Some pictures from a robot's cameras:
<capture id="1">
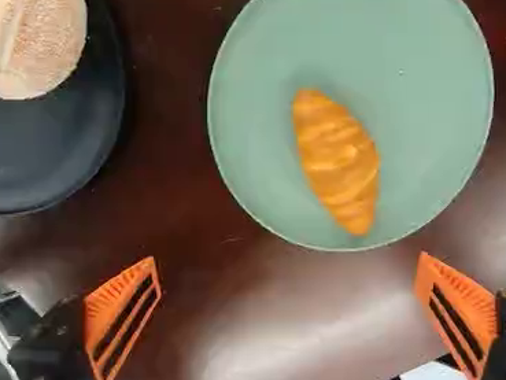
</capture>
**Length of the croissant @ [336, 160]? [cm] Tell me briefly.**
Probably 13.7 centimeters.

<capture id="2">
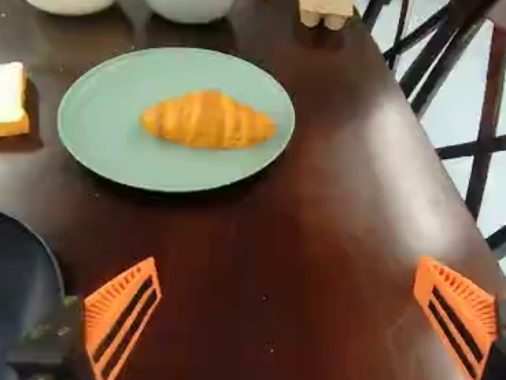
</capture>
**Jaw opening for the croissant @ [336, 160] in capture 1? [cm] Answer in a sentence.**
I'd put it at 6.5 centimeters.

